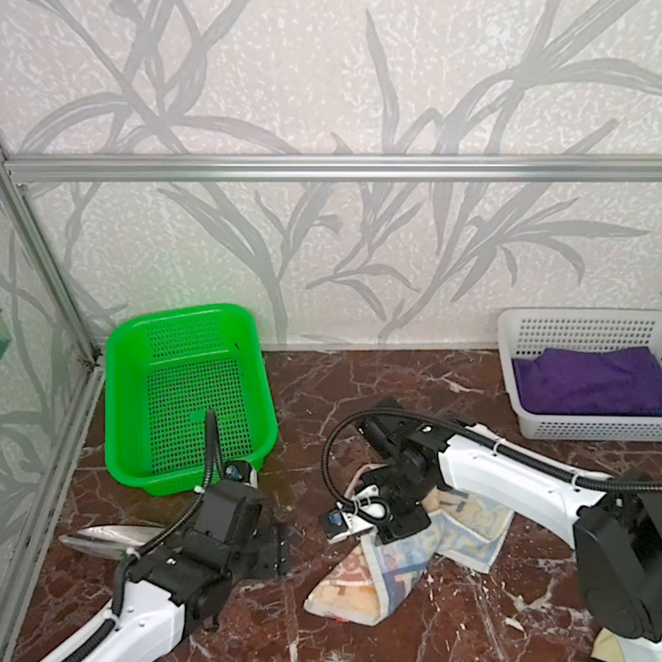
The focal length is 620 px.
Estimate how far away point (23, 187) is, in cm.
98.1
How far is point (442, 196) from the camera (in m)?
1.034
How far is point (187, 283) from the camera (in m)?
1.165
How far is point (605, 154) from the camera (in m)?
0.981
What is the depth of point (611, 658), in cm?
83.4
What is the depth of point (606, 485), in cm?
56.3
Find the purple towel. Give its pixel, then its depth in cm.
(624, 379), 115.2 cm
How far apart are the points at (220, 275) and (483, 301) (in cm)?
50.4
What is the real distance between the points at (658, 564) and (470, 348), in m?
0.737
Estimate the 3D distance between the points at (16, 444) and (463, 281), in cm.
83.4
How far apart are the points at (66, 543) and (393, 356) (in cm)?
66.9
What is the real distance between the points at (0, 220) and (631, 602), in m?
1.039
